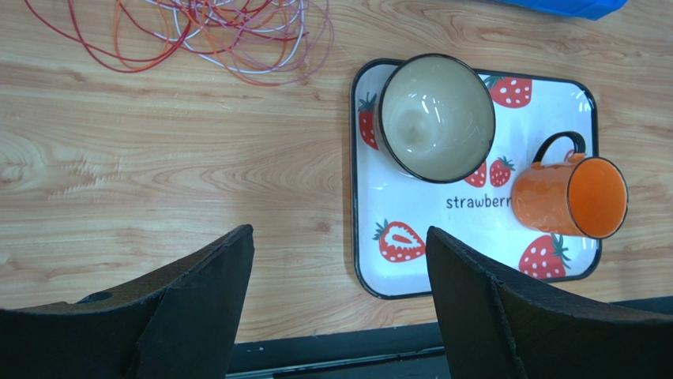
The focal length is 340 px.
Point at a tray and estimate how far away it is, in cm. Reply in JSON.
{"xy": [403, 204], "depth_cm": 39.4}
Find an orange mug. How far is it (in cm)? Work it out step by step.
Location: (552, 197)
Edge pixels: (546, 231), (601, 158)
Apparent size = √((601 - 546)² + (231 - 158)²) = 91 px
Physical size ≈ 9.8 cm
Depth = focal length · physical size / apparent size = 340 · 9.8 / 91 = 36.6 cm
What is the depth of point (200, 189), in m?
0.337
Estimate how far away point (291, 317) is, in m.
0.358
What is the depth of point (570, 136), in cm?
37.8
